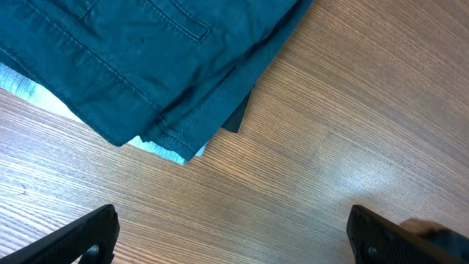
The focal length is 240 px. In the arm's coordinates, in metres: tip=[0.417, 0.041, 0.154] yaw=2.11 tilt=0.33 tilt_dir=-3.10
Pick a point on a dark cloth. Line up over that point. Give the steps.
Dark cloth: pixel (152, 64)
Where the gripper would land: (209, 139)
Offset right in the picture ≈ -0.042 m
Offset up in the picture ≈ 0.068 m
Picture right, in the arm's axes = (cos(yaw), sin(yaw)) = (cos(2.11), sin(2.11)) = (-0.513, 0.858)
Picture up, in the arm's axes = (-sin(yaw), cos(yaw)) = (-0.858, -0.513)
Move = offset right * picture right + offset up * picture up = -0.042 * (-0.513, 0.858) + 0.068 * (-0.858, -0.513) = (-0.037, -0.071) m
New position = tip + move = (0.417, 0.041) + (-0.037, -0.071) = (0.380, -0.030) m
Length of the move = sqrt((-0.037)^2 + (-0.071)^2) = 0.080 m
Already lined up (within 0.02 m)? 0.080 >= 0.02, so no
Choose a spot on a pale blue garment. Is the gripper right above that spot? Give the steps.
Pale blue garment: pixel (28, 90)
Where the gripper would land: (209, 139)
Offset right in the picture ≈ -0.157 m
Offset up in the picture ≈ 0.051 m
Picture right, in the arm's axes = (cos(yaw), sin(yaw)) = (cos(2.11), sin(2.11)) = (-0.513, 0.858)
Picture up, in the arm's axes = (-sin(yaw), cos(yaw)) = (-0.858, -0.513)
Move = offset right * picture right + offset up * picture up = -0.157 * (-0.513, 0.858) + 0.051 * (-0.858, -0.513) = (0.037, -0.161) m
New position = tip + move = (0.417, 0.041) + (0.037, -0.161) = (0.454, -0.120) m
Length of the move = sqrt(0.037^2 + (-0.161)^2) = 0.165 m
Lined up (within 0.02 m)? 0.165 >= 0.02, so no
